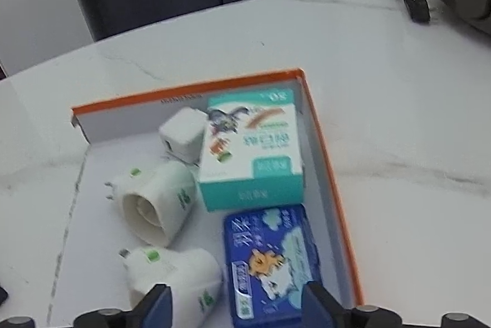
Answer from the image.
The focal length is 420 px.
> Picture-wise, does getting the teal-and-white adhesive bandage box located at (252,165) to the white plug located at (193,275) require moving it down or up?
down
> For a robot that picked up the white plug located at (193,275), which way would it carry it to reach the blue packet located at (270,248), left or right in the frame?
right
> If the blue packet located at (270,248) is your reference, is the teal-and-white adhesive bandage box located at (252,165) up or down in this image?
up
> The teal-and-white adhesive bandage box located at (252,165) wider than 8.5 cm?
no
